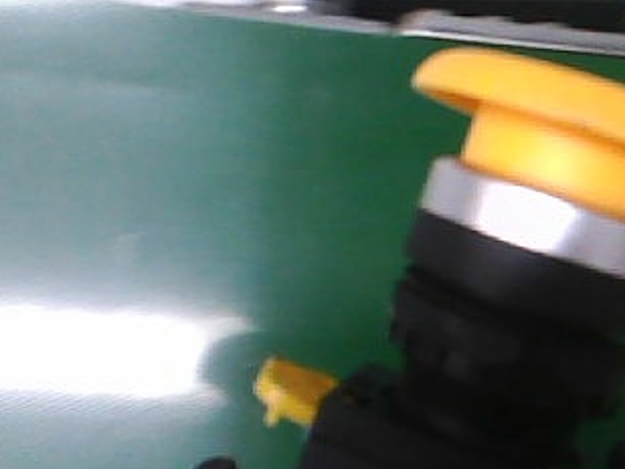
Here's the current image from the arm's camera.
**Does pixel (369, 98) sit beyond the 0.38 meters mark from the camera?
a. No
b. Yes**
a

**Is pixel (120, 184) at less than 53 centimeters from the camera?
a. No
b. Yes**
b

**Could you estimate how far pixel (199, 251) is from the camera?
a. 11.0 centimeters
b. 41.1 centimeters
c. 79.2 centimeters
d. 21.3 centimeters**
d

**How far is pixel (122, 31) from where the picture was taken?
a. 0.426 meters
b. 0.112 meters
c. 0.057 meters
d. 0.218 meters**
d

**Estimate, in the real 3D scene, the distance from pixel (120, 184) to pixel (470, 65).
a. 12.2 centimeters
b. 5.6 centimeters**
a

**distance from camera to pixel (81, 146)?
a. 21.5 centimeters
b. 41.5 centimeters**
a

